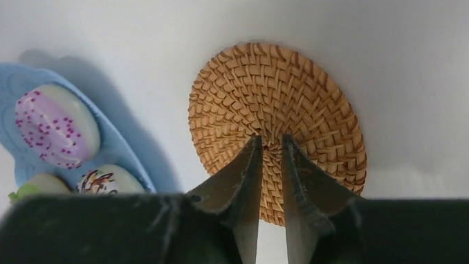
The purple donut would fall on which page of a book spread, left or right, if the image is printed as-is? Answer: left
Does hugging the left side of the frame give less or more clearance from the purple donut than hugging the right side? Answer: less
